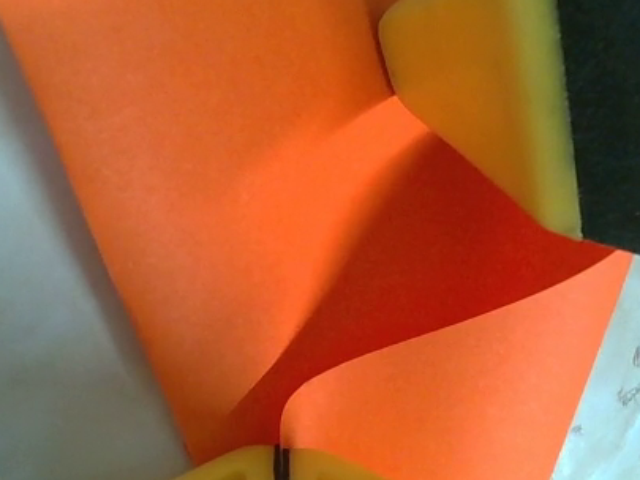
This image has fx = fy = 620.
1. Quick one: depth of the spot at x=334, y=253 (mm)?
around 97 millimetres
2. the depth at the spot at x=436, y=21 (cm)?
around 8.0 centimetres
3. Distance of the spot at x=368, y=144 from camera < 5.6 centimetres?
no
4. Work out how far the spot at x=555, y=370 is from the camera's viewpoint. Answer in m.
around 0.134 metres
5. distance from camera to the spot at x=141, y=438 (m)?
around 0.082 metres
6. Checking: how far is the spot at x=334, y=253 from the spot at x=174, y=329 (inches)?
around 1.1 inches
